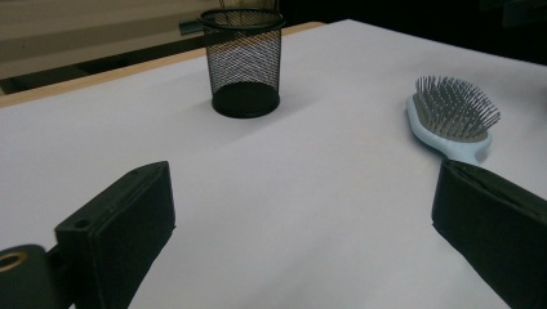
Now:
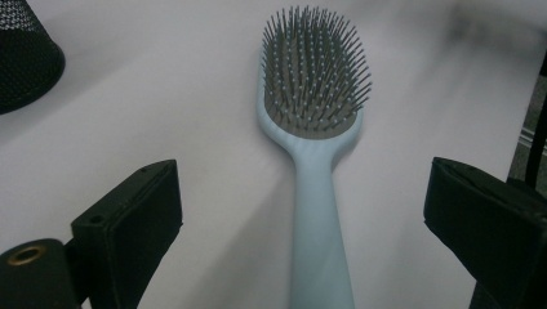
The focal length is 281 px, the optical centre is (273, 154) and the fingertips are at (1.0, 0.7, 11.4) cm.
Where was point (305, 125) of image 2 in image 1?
[453, 133]
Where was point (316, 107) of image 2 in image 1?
[459, 125]
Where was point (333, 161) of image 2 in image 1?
[476, 157]
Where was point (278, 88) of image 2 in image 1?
[429, 113]
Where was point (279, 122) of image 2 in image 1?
[433, 131]
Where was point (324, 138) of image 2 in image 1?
[467, 142]
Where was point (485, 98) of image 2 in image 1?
out of view
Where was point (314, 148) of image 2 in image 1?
[461, 146]
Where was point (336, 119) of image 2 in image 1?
[473, 132]
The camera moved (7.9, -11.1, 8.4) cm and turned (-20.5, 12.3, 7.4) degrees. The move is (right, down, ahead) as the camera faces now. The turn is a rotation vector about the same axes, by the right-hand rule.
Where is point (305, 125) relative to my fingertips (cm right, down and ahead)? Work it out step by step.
Same point in image 1: (453, 133)
Lens distortion: small
Without the rotation = (453, 133) rotated by (20.5, -12.3, -7.4) degrees = (380, 12)
Disparity in y = 12 − 125 = -113 px
Pixels from centre = 12 − 154 = -142 px
Depth = (focal length × move down − pixels from centre × move ahead) ÷ disparity = (281 × (-11.1) − (-142) × 8.4) ÷ (-113) = (-3119.1 − (-1192.8)) ÷ (-113) = -1926.3 ÷ (-113) = 17.0 cm
Right of the camera = (x − centre x) × depth ÷ focal length = (305 − 273) × 17.0 ÷ 281 = 1.9 cm
Down from the camera = (y − centre y) × depth ÷ focal length = (125 − 154) × 17.0 ÷ 281 = -1.8 cm
From the fingertips = (right, down, depth) − fingertips = (1.9, -1.8, 17.0) − (1.0, 0.7, 11.4) = (0.9, -2.5, 5.6) cm
Is that point where the fingertips would close? no
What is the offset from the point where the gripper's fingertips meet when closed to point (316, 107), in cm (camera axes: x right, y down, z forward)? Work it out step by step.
Same point in image 1: (459, 125)
Lens distortion: small
Without the rotation = (459, 125) rotated by (20.5, -12.3, -7.4) degrees = (386, 3)
Disparity in y = 3 − 107 = -104 px
Pixels from centre = 3 − 154 = -151 px
Depth = (focal length × move down − pixels from centre × move ahead) ÷ disparity = (281 × (-11.1) − (-151) × 8.4) ÷ (-104) = (-3119.1 − (-1268.4)) ÷ (-104) = -1850.7 ÷ (-104) = 17.8 cm
Right of the camera = (x − centre x) × depth ÷ focal length = (316 − 273) × 17.8 ÷ 281 = 2.7 cm
Down from the camera = (y − centre y) × depth ÷ focal length = (107 − 154) × 17.8 ÷ 281 = -3.0 cm
From the fingertips = (right, down, depth) − fingertips = (2.7, -3.0, 17.8) − (1.0, 0.7, 11.4) = (1.7, -3.7, 6.4) cm
Is that point where the fingertips would close? no
